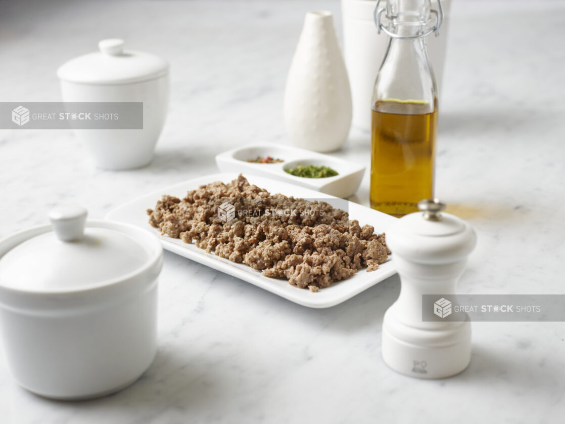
The real width of the textured white vase at pixel [318, 88] is roughly 5.8 centimeters.
The span of the white pepper grinder along its longest direction is 10.3 centimeters.
In the real world, the longest dimension of the textured white vase at pixel [318, 88] is about 12.6 centimeters.
A string stretched from the textured white vase at pixel [318, 88] to the white pepper grinder at pixel [421, 275] would measure 36.3 centimeters.
Between the white pepper grinder and the textured white vase at pixel [318, 88], the lens is nearest to the white pepper grinder.
From the viewpoint of this photo, the canister lid at pixel [112, 66] is 84.0 centimeters away.
Of the cooked ground beef and the canister lid at pixel [112, 66], the one you would call bigger is the cooked ground beef.
